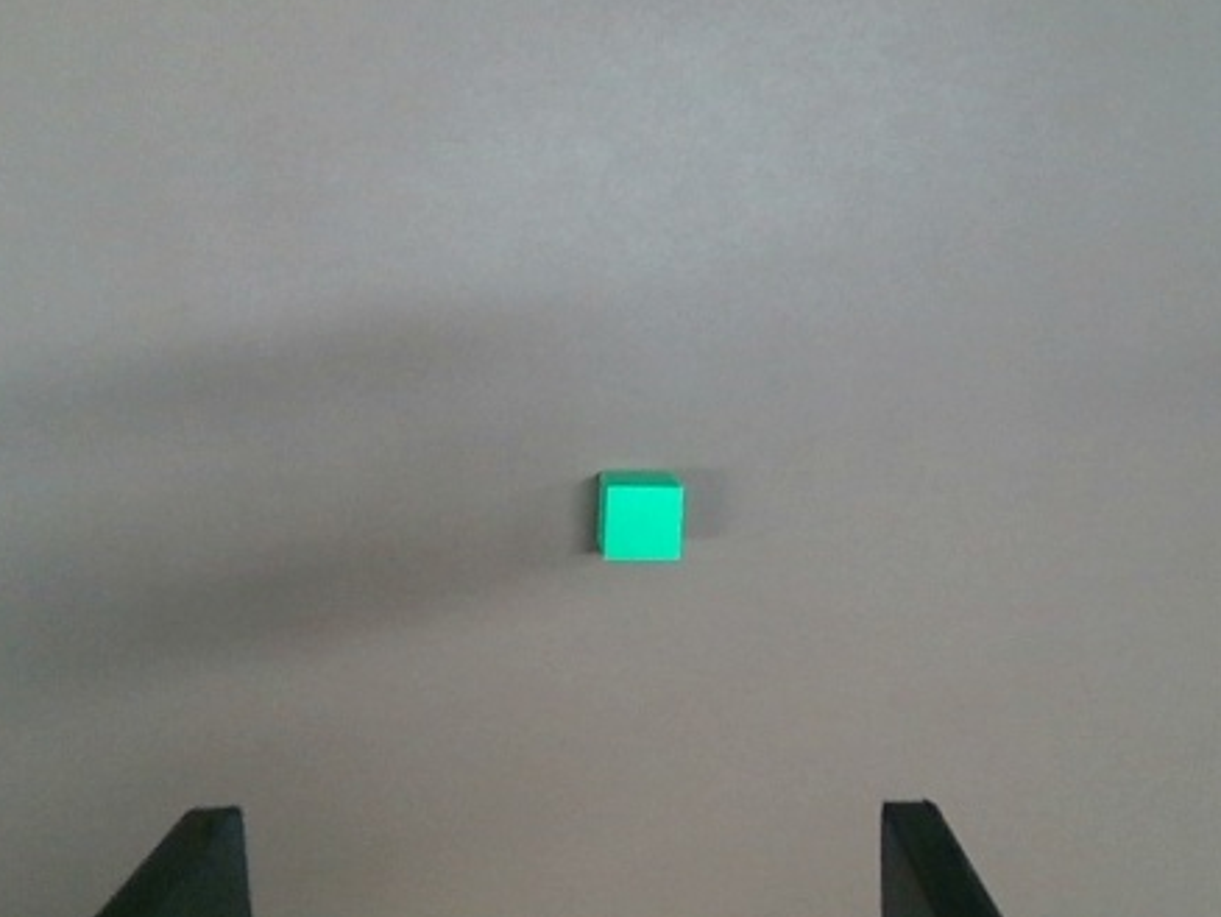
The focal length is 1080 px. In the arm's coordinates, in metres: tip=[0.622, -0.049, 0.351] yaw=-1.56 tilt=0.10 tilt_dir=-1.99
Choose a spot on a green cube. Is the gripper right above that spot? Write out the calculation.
Green cube: at (639, 500)
Going straight down, the gripper lands at: (538, 436)
Gap right in the image ≈ 0.046 m
Gap up in the image ≈ -0.026 m
Image right, in the arm's axes = (cos(yaw), sin(yaw)) = (cos(-1.56), sin(-1.56)) = (0.011, -1.000)
Image up, in the arm's axes = (-sin(yaw), cos(yaw)) = (1.000, 0.011)
Move = gap right × image right + gap up × image up = 0.046 × (0.011, -1.000) + (-0.026) × (1.000, 0.011) = (-0.025, -0.046) m
Goal = tip + move = (0.622, -0.049) + (-0.025, -0.046) = (0.597, -0.095) m
Length of the move = √((-0.025)² + (-0.046)²) = 0.052 m
Lined up (within 0.02 m)? 0.052 ≥ 0.02, so no
